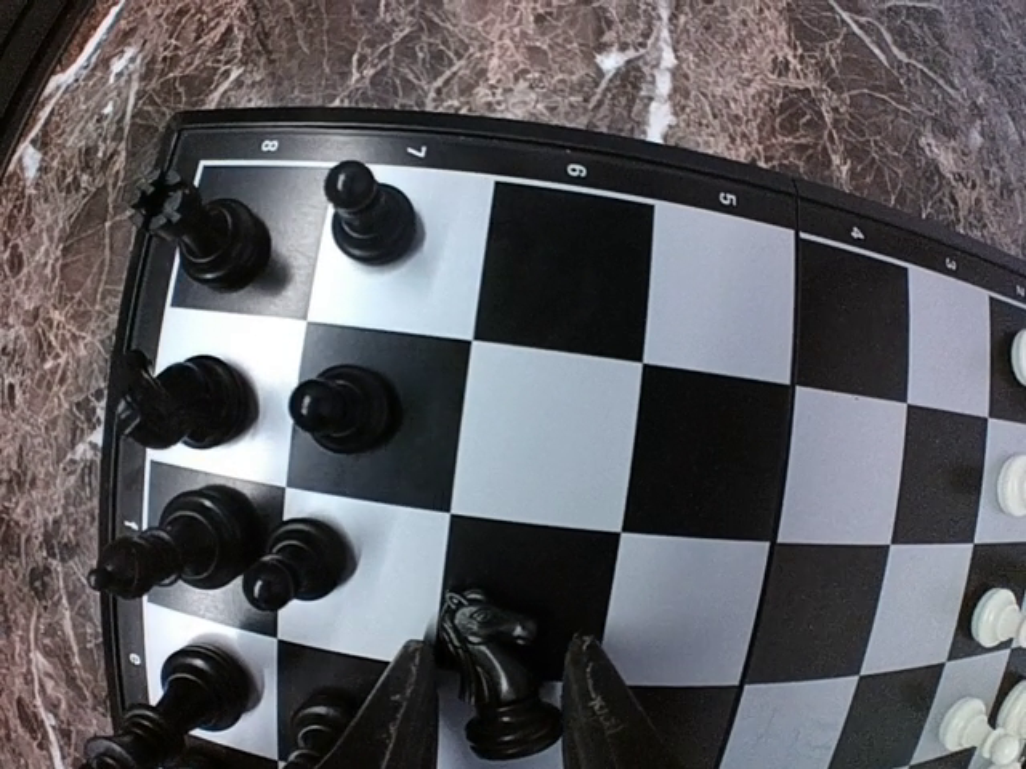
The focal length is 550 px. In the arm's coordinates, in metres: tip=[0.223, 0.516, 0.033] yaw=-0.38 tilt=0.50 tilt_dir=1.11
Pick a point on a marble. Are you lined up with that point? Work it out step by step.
Marble: at (885, 100)
Going straight down, the gripper lands at: (500, 664)
Error right in the image ≈ 0.117 m
Error up in the image ≈ 0.137 m
Image right, in the arm's axes = (cos(yaw), sin(yaw)) = (cos(-0.38), sin(-0.38)) = (0.929, -0.371)
Image up, in the arm's axes = (-sin(yaw), cos(yaw)) = (0.371, 0.929)
Move = error right × image right + error up × image up = 0.117 × (0.929, -0.371) + 0.137 × (0.371, 0.929) = (0.160, 0.084) m
Goal = tip + move = (0.223, 0.516) + (0.160, 0.084) = (0.383, 0.600) m
Length of the move = √(0.160² + 0.084²) = 0.181 m
Lined up (within 0.02 m)? 0.181 ≥ 0.02, so no
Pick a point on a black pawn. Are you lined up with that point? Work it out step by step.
Black pawn: at (375, 220)
Going straight down, the gripper lands at: (500, 664)
Error right in the image ≈ -0.021 m
Error up in the image ≈ 0.079 m
Image right, in the arm's axes = (cos(yaw), sin(yaw)) = (cos(-0.38), sin(-0.38)) = (0.929, -0.371)
Image up, in the arm's axes = (-sin(yaw), cos(yaw)) = (0.371, 0.929)
Move = error right × image right + error up × image up = -0.021 × (0.929, -0.371) + 0.079 × (0.371, 0.929) = (0.010, 0.081) m
Goal = tip + move = (0.223, 0.516) + (0.010, 0.081) = (0.233, 0.597) m
Length of the move = √(0.010² + 0.081²) = 0.082 m
Lined up (within 0.02 m)? 0.082 ≥ 0.02, so no
